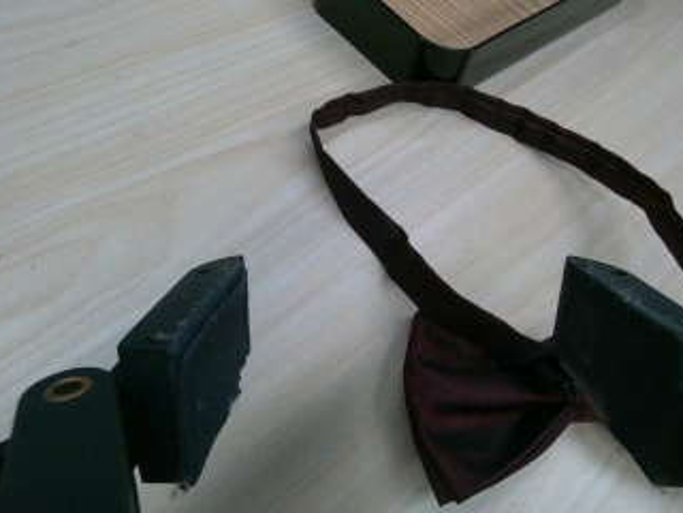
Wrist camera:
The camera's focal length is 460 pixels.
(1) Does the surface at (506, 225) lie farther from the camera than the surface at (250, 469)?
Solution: yes
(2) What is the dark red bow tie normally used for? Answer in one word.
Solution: Wearing
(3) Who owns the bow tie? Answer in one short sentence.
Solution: I can't tell from the photo who owns it.
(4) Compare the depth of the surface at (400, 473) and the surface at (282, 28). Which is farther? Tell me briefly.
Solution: the surface at (282, 28)
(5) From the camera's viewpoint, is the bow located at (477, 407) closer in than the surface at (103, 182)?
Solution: yes
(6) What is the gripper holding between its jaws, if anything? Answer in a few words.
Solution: Nothing, the jaws are open
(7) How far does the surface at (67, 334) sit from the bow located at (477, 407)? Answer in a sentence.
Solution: My estimate is 128 millimeters.
